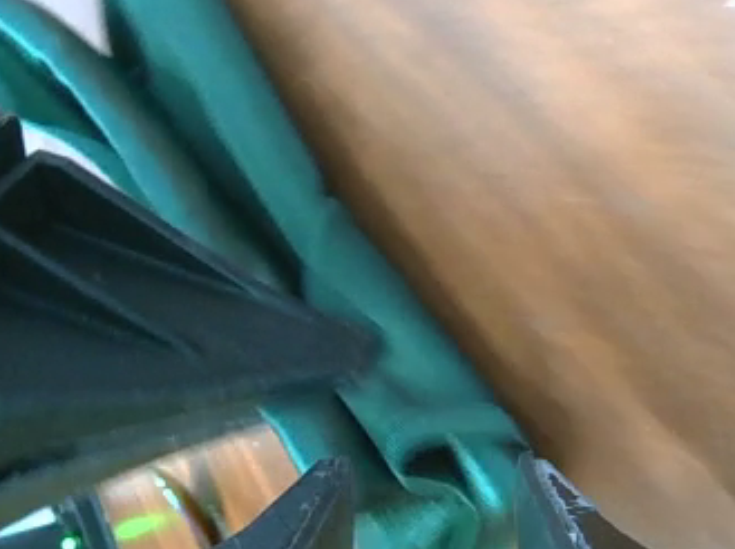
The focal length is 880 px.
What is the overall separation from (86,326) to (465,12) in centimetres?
10.2

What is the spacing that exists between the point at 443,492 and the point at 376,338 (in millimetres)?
38

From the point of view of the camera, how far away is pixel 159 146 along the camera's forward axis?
0.253 metres

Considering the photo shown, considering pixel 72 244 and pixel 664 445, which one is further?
pixel 72 244

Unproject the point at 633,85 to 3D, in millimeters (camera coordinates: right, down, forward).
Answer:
(47, -33, 155)

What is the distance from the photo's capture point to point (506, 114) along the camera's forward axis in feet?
0.607

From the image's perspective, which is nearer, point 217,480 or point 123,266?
point 123,266

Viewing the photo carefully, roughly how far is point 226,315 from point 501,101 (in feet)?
0.238

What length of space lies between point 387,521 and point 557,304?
59mm

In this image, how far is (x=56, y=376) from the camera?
16.9 cm

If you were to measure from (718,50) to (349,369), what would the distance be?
0.306 feet

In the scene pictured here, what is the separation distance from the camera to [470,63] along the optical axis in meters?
0.193

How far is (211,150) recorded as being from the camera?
251mm

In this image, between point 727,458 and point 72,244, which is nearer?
point 727,458

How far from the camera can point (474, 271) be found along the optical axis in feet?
0.654

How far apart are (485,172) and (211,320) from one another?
0.066 m

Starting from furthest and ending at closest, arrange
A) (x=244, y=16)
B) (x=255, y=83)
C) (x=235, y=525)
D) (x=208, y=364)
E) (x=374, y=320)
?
(x=235, y=525) → (x=244, y=16) → (x=255, y=83) → (x=374, y=320) → (x=208, y=364)

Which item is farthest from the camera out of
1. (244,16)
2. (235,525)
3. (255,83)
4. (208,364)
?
(235,525)

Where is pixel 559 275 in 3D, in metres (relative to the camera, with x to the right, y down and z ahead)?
(0.039, 0.000, 0.176)

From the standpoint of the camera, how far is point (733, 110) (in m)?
0.138

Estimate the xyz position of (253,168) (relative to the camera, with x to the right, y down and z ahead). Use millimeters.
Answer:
(-30, -27, 239)

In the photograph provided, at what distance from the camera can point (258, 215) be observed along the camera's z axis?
0.784 ft

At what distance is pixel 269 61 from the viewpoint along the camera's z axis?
0.275m
